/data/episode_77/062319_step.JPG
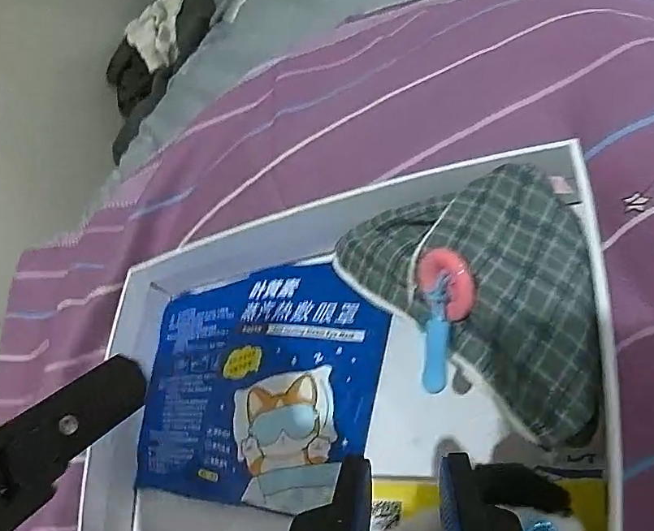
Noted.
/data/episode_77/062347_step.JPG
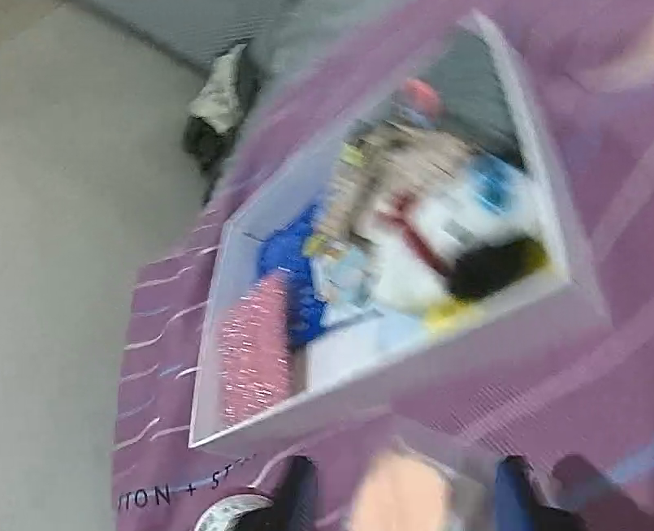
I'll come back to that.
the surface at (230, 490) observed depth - 303mm.
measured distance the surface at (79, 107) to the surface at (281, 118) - 606mm.
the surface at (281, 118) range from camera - 464mm.
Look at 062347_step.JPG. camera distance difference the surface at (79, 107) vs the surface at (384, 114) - 569mm.
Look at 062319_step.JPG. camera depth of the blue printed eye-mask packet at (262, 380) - 231mm.
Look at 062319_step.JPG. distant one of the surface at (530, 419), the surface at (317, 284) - The surface at (317, 284).
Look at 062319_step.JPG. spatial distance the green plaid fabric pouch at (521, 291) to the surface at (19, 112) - 732mm.
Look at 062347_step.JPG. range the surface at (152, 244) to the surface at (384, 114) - 619mm.
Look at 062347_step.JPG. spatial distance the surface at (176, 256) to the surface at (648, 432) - 544mm.
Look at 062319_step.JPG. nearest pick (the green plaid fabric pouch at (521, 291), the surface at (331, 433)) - The green plaid fabric pouch at (521, 291).
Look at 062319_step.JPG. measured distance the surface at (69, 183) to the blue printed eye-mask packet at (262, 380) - 591mm.
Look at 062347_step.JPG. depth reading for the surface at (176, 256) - 583mm.
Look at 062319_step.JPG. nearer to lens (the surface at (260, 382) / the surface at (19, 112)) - The surface at (260, 382).
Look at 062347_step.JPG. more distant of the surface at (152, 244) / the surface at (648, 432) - The surface at (152, 244).
